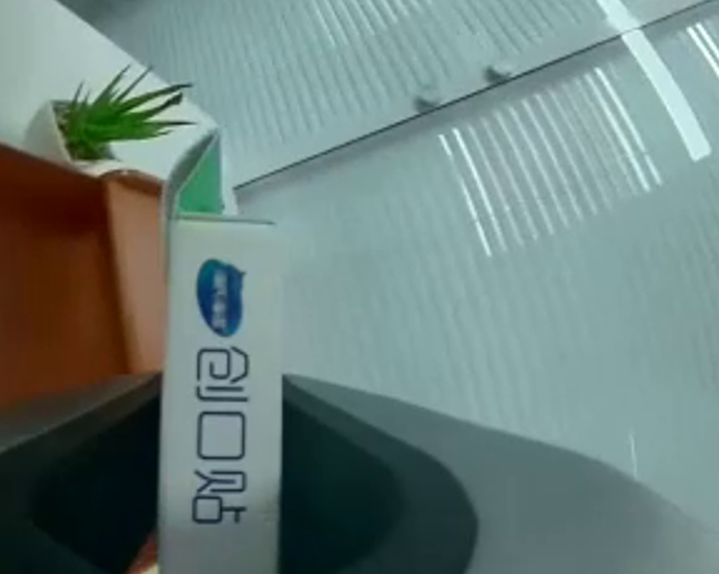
Is pixel (x=310, y=111) more distant from the camera than 380 mm?
[A] Yes
[B] No

[A]

does the camera sit more than 1100 mm from pixel (x=328, y=13)
[A] Yes
[B] No

[B]

Please tell me the depth of pixel (x=380, y=33) as seen from the camera.
[A] 863 mm
[B] 527 mm

[B]

